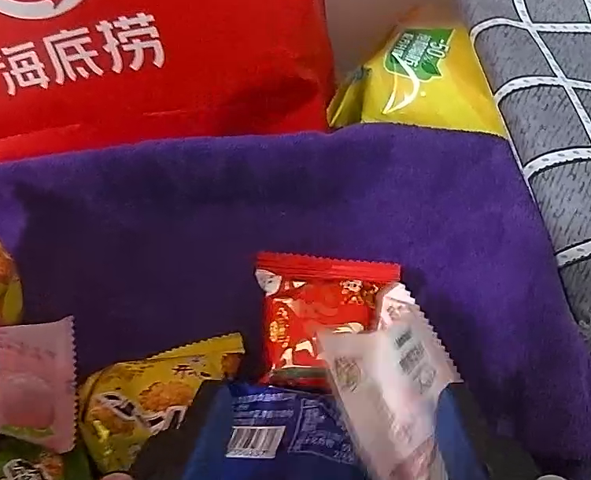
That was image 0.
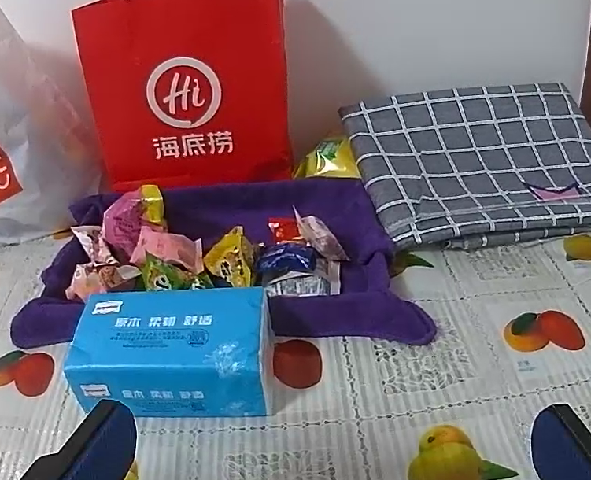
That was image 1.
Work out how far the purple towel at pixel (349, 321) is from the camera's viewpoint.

0.403 metres

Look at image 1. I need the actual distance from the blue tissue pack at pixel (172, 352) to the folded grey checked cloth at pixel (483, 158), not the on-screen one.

0.435 metres

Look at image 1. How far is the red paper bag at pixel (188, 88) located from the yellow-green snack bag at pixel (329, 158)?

0.191 metres

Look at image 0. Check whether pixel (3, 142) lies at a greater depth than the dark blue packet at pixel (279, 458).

yes

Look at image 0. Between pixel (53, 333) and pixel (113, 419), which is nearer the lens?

pixel (113, 419)

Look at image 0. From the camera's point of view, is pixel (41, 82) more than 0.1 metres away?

yes

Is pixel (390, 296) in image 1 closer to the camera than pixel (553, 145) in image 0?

no

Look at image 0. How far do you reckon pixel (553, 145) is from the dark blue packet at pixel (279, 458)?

0.155 metres

